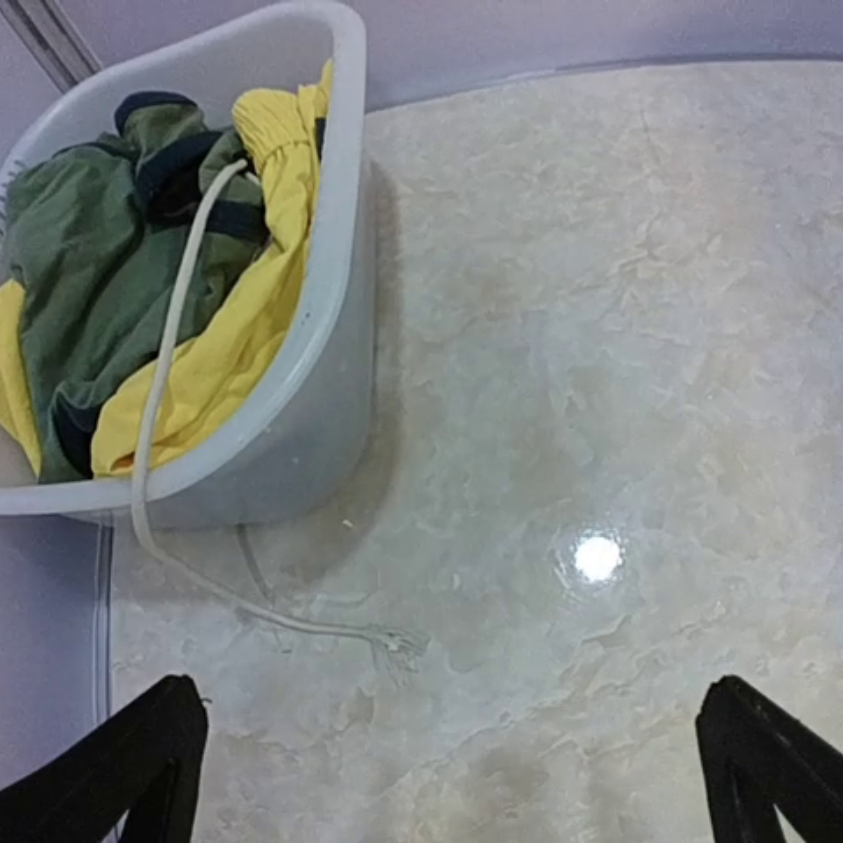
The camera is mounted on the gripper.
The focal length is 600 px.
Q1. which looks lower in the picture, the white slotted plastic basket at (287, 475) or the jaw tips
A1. the jaw tips

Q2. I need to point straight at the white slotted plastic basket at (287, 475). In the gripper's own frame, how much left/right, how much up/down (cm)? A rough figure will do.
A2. left 8 cm, then down 6 cm

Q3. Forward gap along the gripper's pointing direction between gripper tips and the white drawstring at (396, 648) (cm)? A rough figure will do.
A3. 16 cm

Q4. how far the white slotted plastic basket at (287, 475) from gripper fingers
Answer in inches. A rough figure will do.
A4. 8 in

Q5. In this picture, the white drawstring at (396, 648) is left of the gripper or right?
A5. left

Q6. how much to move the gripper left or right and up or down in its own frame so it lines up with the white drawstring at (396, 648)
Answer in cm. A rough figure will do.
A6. left 3 cm, then down 15 cm

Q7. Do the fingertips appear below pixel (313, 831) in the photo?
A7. no

